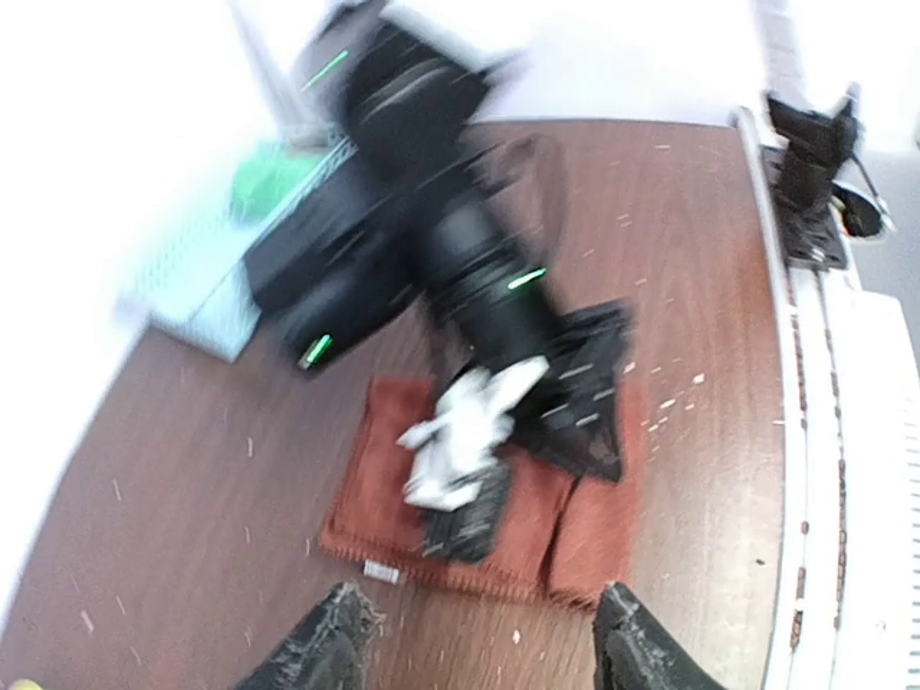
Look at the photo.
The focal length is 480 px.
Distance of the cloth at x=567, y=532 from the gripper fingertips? 195 mm
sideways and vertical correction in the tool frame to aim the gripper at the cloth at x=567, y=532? right 54 mm, down 120 mm
